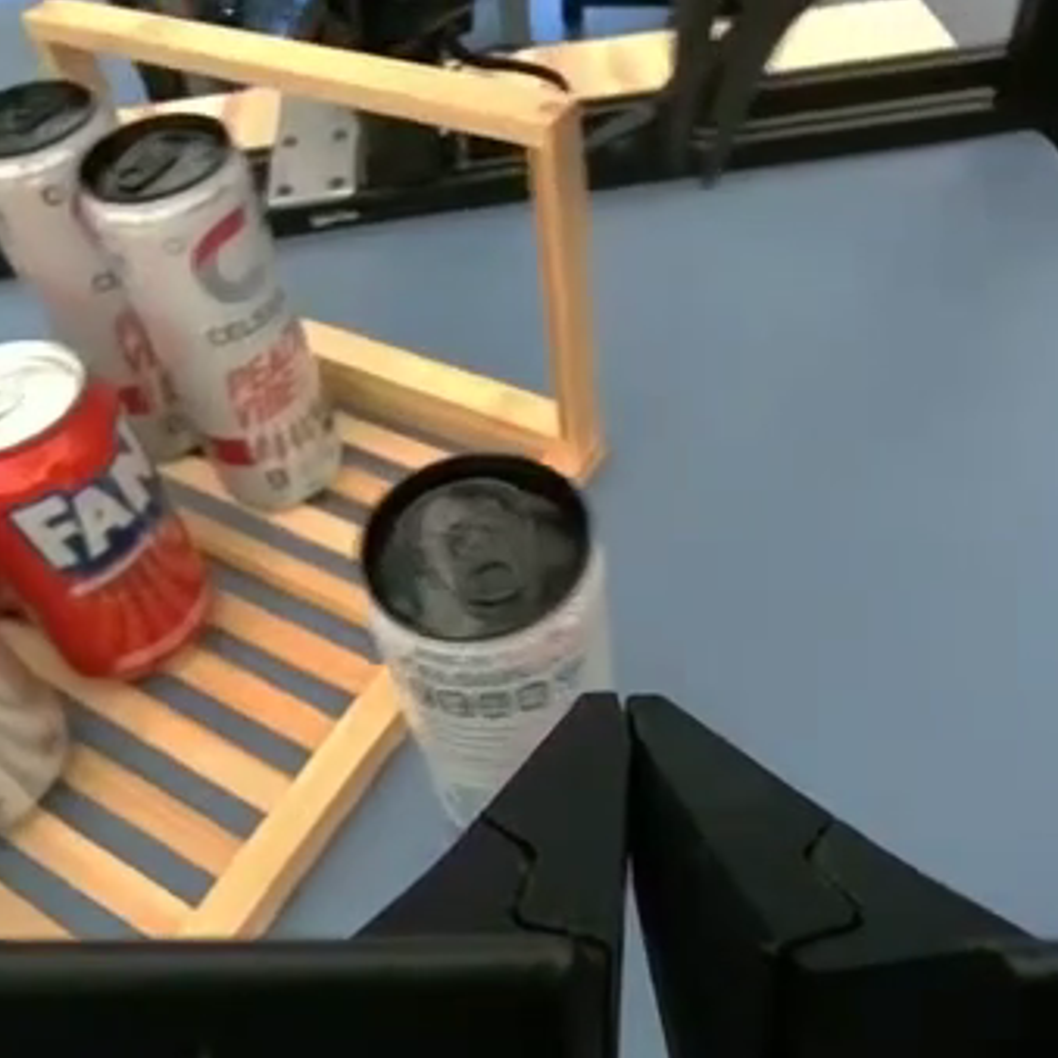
Q1. Let's figure out how wide the silver-and-red can at pixel <166, 182> is. Give it in cm.
A1. 4.8

Q2. Could you tell me how long the silver-and-red can at pixel <166, 182> is in the real world? Give it in cm.
A2. 15.4

